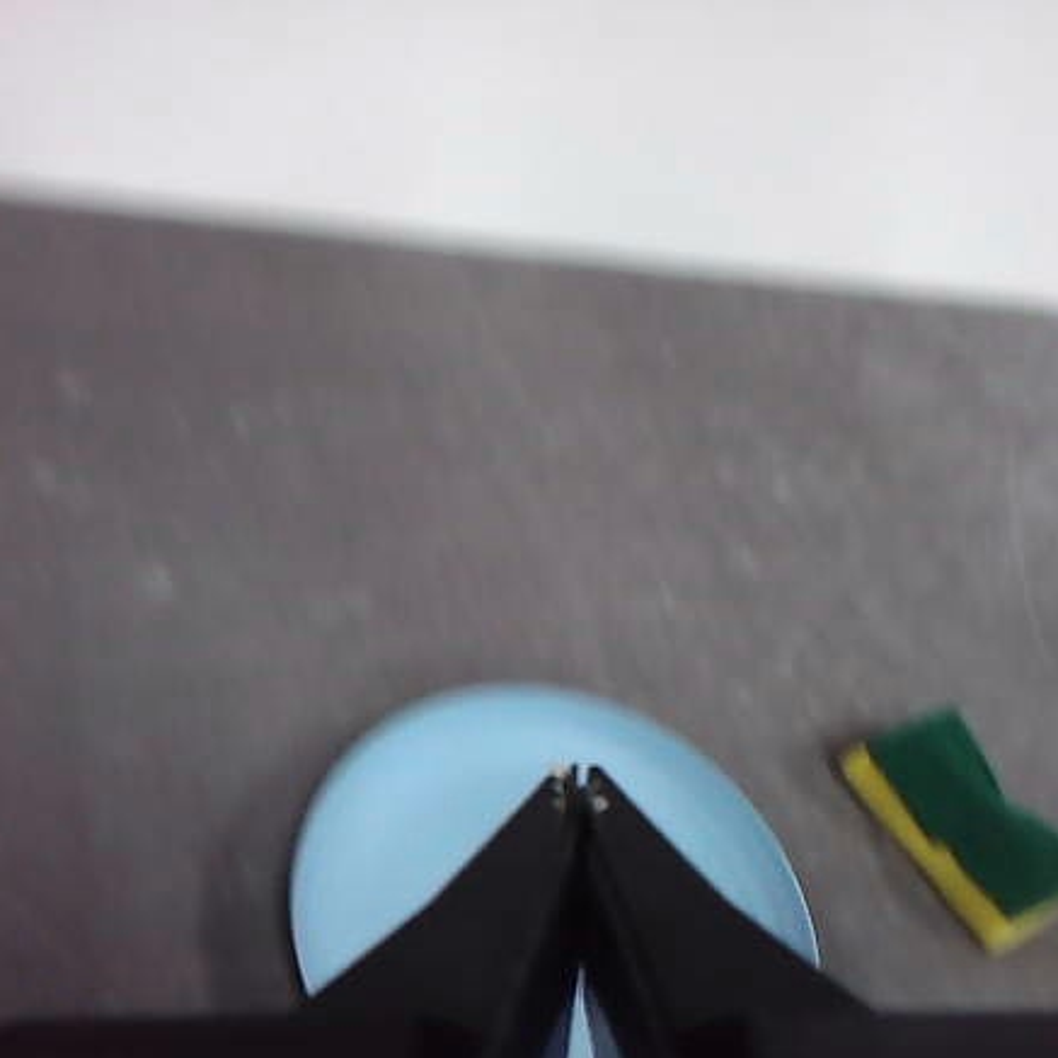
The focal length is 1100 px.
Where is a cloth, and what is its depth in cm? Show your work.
Pixel: (972, 831)
Edges: (918, 863), (999, 787)
Size in pixels = sqrt((999 - 918)**2 + (863 - 787)**2) = 111 px
True size ~ 5.2 cm
Distance = focal length * true size / size in pixels = 1100 * 5.2 / 111 = 51.5 cm
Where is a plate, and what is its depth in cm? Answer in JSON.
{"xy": [417, 848], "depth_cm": 43.6}
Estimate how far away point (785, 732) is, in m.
0.557
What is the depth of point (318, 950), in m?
0.390
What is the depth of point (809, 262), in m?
0.966
